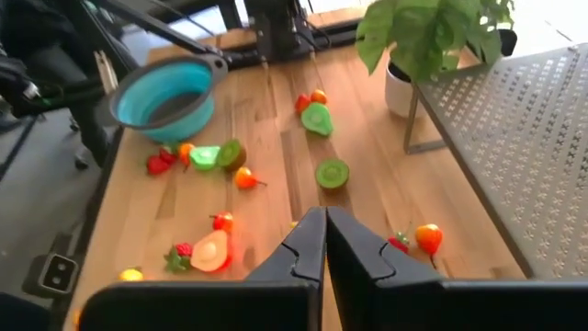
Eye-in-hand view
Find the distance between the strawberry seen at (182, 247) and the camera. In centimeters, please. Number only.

39.6

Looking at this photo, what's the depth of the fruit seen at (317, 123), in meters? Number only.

0.509

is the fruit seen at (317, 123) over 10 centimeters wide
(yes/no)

no

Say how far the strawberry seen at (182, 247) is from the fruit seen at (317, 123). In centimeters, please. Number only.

28.5

